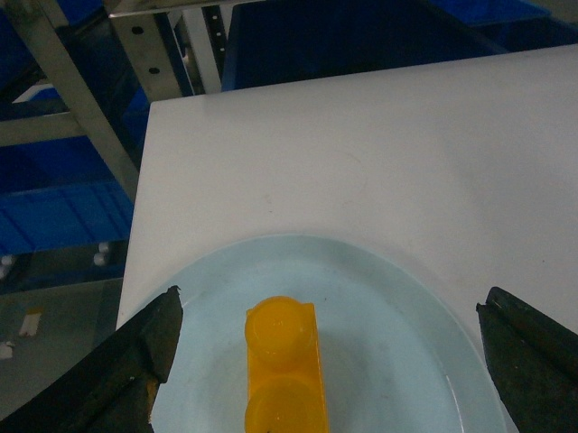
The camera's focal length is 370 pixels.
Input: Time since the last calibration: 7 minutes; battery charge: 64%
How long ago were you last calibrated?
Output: I was last calibrated 7 minutes ago.
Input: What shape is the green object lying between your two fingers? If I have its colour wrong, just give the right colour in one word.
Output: Yellow
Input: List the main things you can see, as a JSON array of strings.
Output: ["yellow block", "pale blue plate", "white table", "blue bins", "metal frame", "black gripper fingers"]
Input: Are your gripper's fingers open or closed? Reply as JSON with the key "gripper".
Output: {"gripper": "open"}
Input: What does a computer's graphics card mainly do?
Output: It mainly does the calculations needed to draw images and video on a screen.
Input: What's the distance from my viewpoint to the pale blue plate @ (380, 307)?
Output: Roughly 19.9 centimetres.
